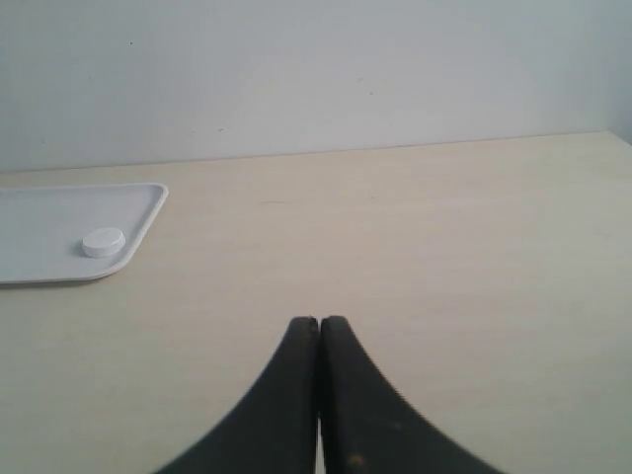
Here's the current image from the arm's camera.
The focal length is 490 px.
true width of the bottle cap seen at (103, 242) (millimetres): 42
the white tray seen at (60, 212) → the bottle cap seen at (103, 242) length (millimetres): 114
